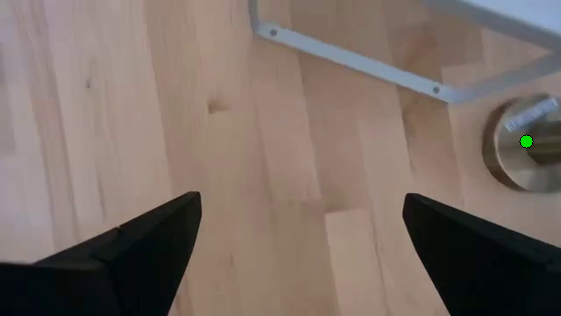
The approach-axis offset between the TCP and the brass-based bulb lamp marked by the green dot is 0.16m.
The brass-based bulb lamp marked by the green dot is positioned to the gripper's right.
